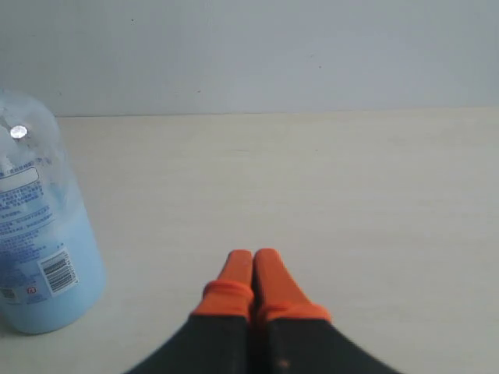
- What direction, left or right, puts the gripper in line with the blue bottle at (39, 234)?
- The answer is left.
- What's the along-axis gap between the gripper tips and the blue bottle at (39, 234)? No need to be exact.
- Close to 14 centimeters.
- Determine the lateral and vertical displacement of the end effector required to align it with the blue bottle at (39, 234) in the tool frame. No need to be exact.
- Shift 15 centimeters left and 6 centimeters down.
